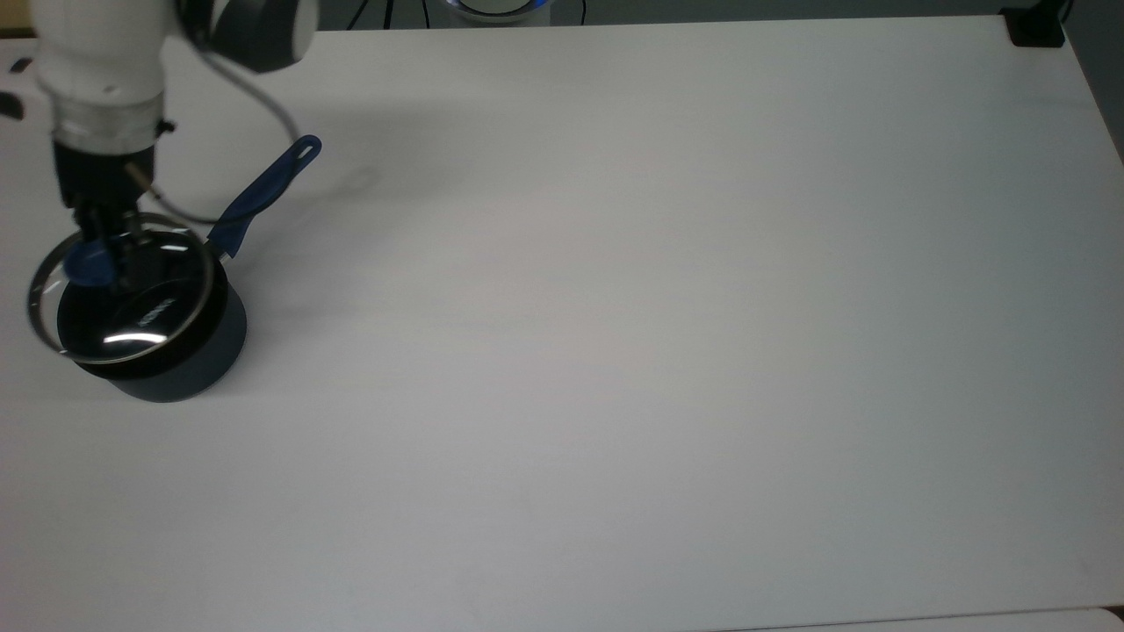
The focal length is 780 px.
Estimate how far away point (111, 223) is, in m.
0.665
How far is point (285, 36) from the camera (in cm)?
61.9
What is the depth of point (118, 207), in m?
0.653
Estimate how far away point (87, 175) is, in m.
0.623
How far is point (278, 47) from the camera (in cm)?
62.5
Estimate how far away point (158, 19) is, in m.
0.561
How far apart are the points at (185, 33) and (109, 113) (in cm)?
9.3
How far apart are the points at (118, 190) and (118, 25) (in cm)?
15.6
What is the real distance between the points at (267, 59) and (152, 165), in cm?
13.6
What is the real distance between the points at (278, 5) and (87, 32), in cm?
13.4
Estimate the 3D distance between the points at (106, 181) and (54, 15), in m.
0.143
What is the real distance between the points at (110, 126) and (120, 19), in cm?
9.0
